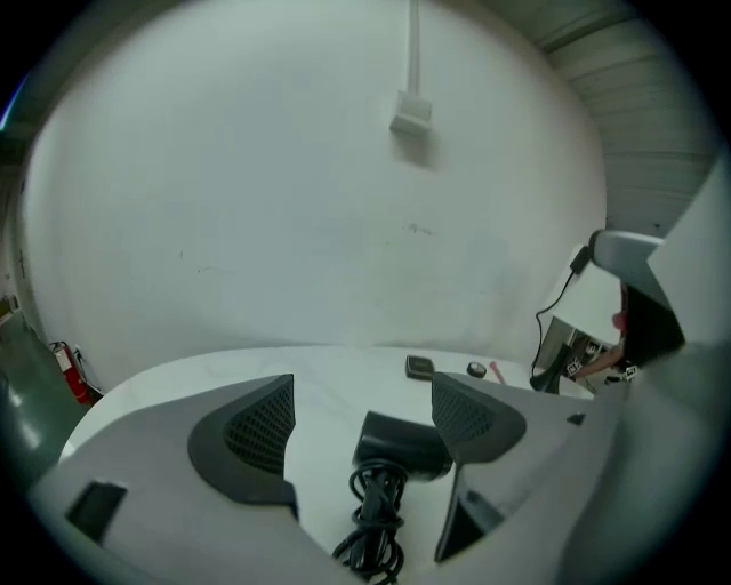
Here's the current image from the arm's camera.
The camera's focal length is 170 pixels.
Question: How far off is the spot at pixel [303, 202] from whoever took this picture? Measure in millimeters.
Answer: I'd estimate 320 mm.

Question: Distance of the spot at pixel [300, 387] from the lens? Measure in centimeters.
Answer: It's about 28.6 cm away.

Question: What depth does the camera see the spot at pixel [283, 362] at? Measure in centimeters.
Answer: Roughly 33.8 cm.

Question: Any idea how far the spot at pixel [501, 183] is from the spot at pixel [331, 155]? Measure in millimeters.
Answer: I get 490 mm.

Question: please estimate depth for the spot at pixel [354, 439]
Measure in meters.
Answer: Approximately 0.211 m.

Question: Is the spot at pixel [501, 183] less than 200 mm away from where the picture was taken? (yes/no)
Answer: No

